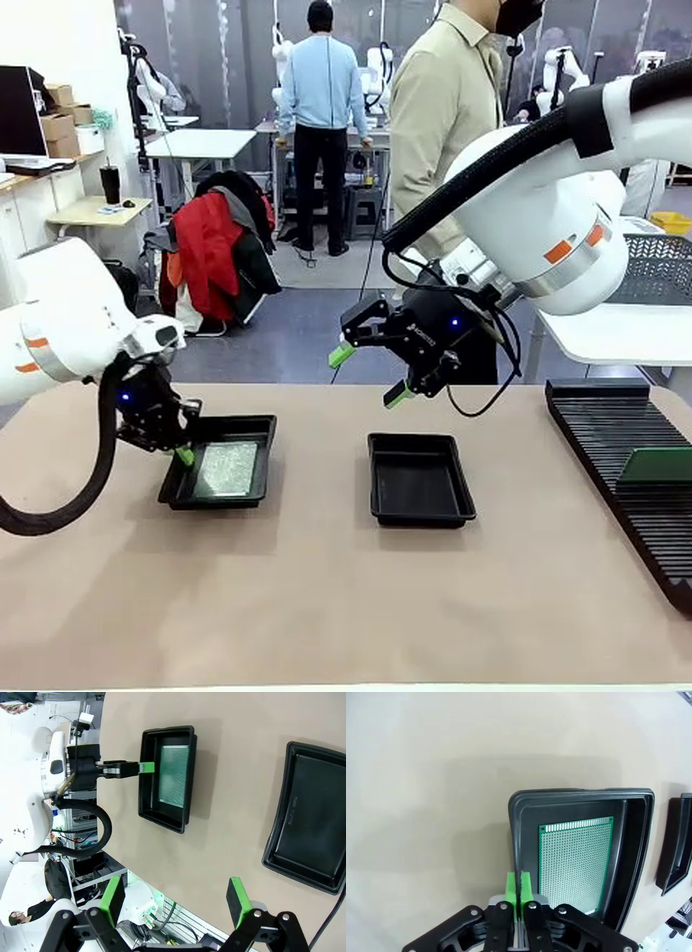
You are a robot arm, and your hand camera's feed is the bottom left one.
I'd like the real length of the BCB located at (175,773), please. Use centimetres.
around 19.5 cm
